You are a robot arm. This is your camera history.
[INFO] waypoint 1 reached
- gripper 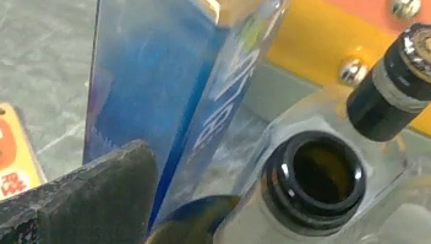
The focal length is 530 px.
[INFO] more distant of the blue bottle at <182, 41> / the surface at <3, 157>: The surface at <3, 157>
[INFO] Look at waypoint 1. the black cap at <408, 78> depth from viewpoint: 20.0 cm
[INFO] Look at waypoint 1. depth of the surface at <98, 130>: 29.7 cm
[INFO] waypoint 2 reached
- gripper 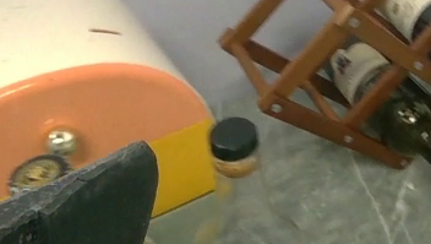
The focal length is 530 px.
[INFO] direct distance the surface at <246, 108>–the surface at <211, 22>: 12.8 cm
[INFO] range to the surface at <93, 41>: 41.8 cm
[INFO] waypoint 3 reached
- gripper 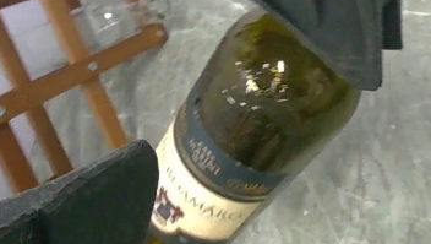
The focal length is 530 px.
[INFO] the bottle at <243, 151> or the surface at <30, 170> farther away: The surface at <30, 170>
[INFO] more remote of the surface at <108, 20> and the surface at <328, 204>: The surface at <108, 20>
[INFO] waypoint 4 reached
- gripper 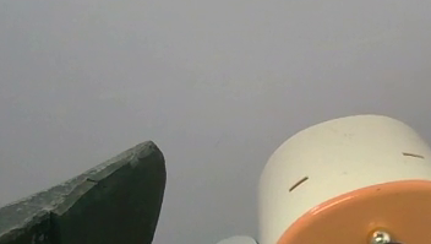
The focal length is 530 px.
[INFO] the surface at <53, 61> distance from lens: 66.0 cm
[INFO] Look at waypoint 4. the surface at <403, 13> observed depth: 60.1 cm
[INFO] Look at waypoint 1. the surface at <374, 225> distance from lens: 33.3 cm
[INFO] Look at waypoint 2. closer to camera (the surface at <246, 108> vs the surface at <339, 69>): The surface at <339, 69>
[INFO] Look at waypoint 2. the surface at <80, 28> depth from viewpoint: 43.4 cm
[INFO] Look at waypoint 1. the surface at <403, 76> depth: 20.1 cm
